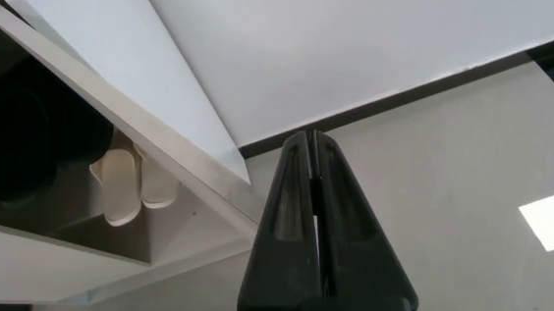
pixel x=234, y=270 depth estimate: 97.1 cm
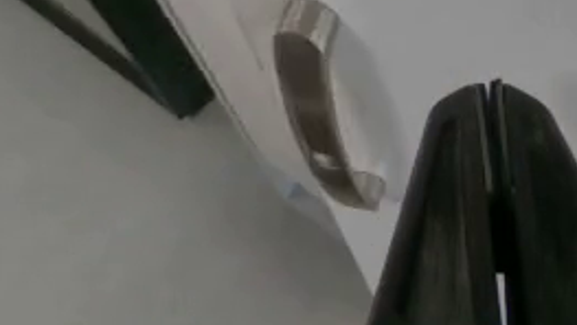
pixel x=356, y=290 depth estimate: 98.3 cm
